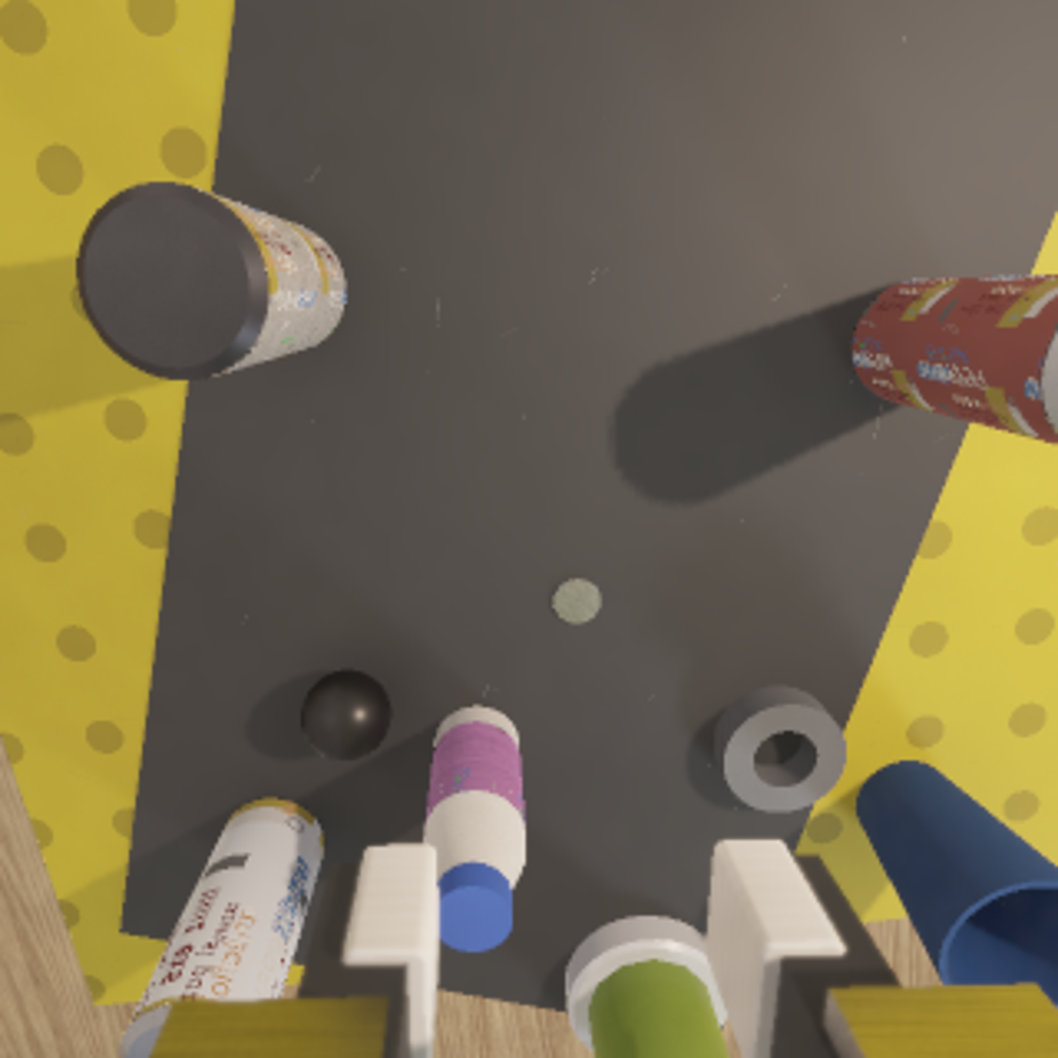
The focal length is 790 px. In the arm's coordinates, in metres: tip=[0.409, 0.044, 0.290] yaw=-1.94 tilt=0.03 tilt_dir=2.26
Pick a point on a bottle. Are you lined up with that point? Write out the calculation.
Bottle: pixel (477, 828)
Where the gripper would land: (513, 479)
Error right in the picture ≈ -0.016 m
Error up in the picture ≈ -0.122 m
Picture right, in the arm's axes = (cos(yaw), sin(yaw)) = (cos(-1.94), sin(-1.94)) = (-0.361, -0.933)
Picture up, in the arm's axes = (-sin(yaw), cos(yaw)) = (0.933, -0.361)
Move = error right * picture right + error up * picture up = -0.016 * (-0.361, -0.933) + (-0.122) * (0.933, -0.361) = (-0.108, 0.059) m
Target = tip + move = (0.409, 0.044) + (-0.108, 0.059) = (0.301, 0.103) m
Distance to move = sqrt((-0.108)^2 + 0.059^2) = 0.123 m
Lined up (within 0.02 m)? 0.123 >= 0.02, so no
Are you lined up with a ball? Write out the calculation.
Ball: pixel (345, 715)
Where the gripper would land: (513, 479)
Error right in the picture ≈ -0.077 m
Error up in the picture ≈ -0.101 m
Picture right, in the arm's axes = (cos(yaw), sin(yaw)) = (cos(-1.94), sin(-1.94)) = (-0.361, -0.933)
Picture up, in the arm's axes = (-sin(yaw), cos(yaw)) = (0.933, -0.361)
Move = error right * picture right + error up * picture up = -0.077 * (-0.361, -0.933) + (-0.101) * (0.933, -0.361) = (-0.066, 0.108) m
Target = tip + move = (0.409, 0.044) + (-0.066, 0.108) = (0.343, 0.152) m
Distance to move = sqrt((-0.066)^2 + 0.108^2) = 0.127 m
Lined up (within 0.02 m)? 0.127 >= 0.02, so no
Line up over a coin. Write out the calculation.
Coin: pixel (576, 600)
Where the gripper would land: (513, 479)
Error right in the picture ≈ 0.032 m
Error up in the picture ≈ -0.060 m
Picture right, in the arm's axes = (cos(yaw), sin(yaw)) = (cos(-1.94), sin(-1.94)) = (-0.361, -0.933)
Picture up, in the arm's axes = (-sin(yaw), cos(yaw)) = (0.933, -0.361)
Move = error right * picture right + error up * picture up = 0.032 * (-0.361, -0.933) + (-0.060) * (0.933, -0.361) = (-0.068, -0.008) m
Target = tip + move = (0.409, 0.044) + (-0.068, -0.008) = (0.341, 0.036) m
Distance to move = sqrt((-0.068)^2 + (-0.008)^2) = 0.068 m
Already lined up (within 0.02 m)? 0.068 >= 0.02, so no
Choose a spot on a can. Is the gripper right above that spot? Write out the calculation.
Can: pixel (203, 282)
Where the gripper would land: (513, 479)
Error right in the picture ≈ -0.089 m
Error up in the picture ≈ 0.086 m
Picture right, in the arm's axes = (cos(yaw), sin(yaw)) = (cos(-1.94), sin(-1.94)) = (-0.361, -0.933)
Picture up, in the arm's axes = (-sin(yaw), cos(yaw)) = (0.933, -0.361)
Move = error right * picture right + error up * picture up = -0.089 * (-0.361, -0.933) + 0.086 * (0.933, -0.361) = (0.112, 0.052) m
Target = tip + move = (0.409, 0.044) + (0.112, 0.052) = (0.521, 0.096) m
Distance to move = sqrt(0.112^2 + 0.052^2) = 0.123 m
Lined up (within 0.02 m)? 0.123 >= 0.02, so no
